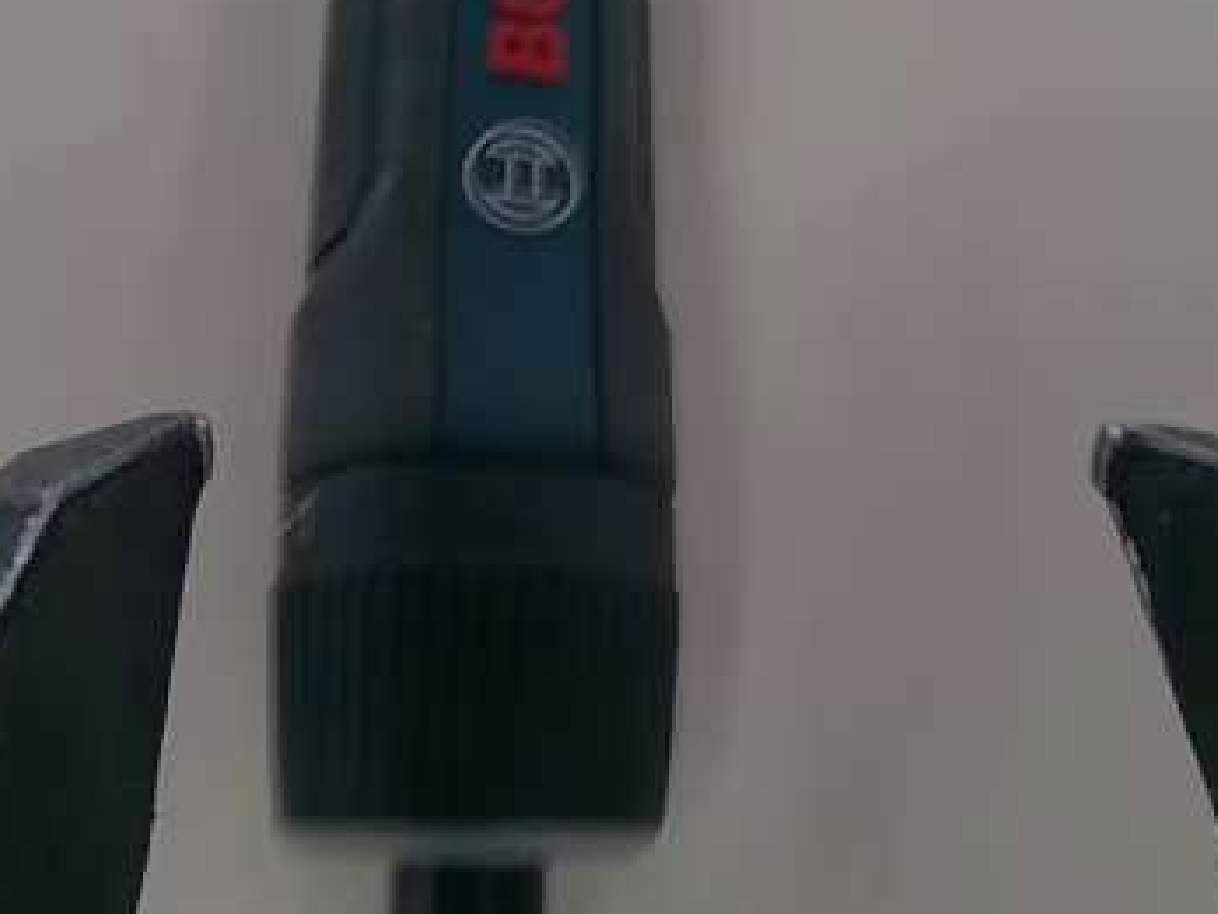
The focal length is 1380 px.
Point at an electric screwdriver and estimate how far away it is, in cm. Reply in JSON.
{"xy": [474, 576], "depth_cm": 11.3}
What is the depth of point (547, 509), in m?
0.117
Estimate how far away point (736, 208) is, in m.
0.159
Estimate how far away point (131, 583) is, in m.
0.088
